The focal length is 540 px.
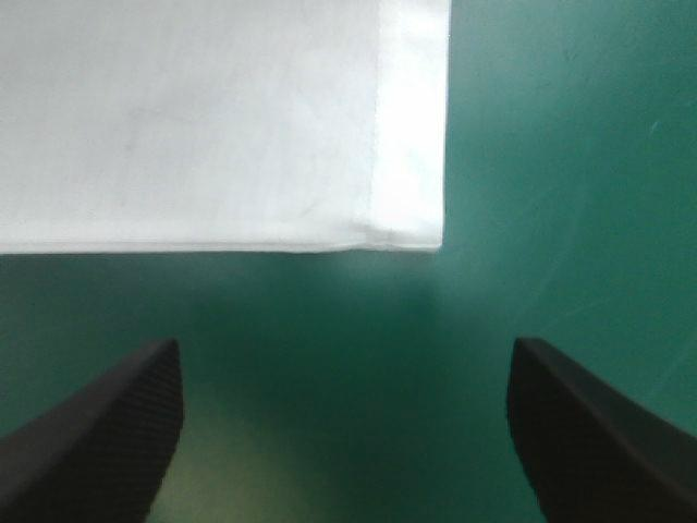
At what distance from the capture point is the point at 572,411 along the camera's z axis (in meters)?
0.091

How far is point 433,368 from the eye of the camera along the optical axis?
17.0cm

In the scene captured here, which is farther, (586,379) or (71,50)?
(71,50)

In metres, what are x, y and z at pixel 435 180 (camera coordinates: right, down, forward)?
(0.028, -0.017, 0.169)

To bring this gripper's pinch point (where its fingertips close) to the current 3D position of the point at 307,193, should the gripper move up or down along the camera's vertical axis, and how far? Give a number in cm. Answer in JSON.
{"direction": "up", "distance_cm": 4.4}

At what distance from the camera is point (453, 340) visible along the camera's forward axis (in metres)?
0.170

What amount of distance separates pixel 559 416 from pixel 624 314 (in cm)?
9.3

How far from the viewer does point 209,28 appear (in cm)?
16.2

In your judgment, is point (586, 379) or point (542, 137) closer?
point (586, 379)

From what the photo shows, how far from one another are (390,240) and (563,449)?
8.4 centimetres

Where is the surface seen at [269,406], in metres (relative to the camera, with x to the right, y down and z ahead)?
(-0.023, 0.053, 0.166)

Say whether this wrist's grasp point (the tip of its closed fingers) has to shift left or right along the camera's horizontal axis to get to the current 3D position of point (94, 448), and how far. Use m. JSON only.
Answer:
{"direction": "left", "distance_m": 0.039}

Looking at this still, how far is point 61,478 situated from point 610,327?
0.158m

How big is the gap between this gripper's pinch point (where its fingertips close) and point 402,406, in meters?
0.057

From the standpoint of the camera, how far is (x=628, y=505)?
0.074 meters

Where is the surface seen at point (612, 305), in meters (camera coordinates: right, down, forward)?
(0.086, 0.023, 0.173)

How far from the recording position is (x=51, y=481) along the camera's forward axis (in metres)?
0.070

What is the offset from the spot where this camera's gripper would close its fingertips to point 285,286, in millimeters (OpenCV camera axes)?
(-19, -16, 45)

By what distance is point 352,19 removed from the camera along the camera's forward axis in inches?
6.49

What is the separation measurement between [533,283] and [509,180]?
0.111ft

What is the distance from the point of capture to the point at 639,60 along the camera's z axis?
0.567ft

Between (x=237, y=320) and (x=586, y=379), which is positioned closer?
(x=586, y=379)

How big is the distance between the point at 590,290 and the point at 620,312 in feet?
0.039

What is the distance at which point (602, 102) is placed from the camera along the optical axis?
17.2 cm

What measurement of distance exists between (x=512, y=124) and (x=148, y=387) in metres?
0.129
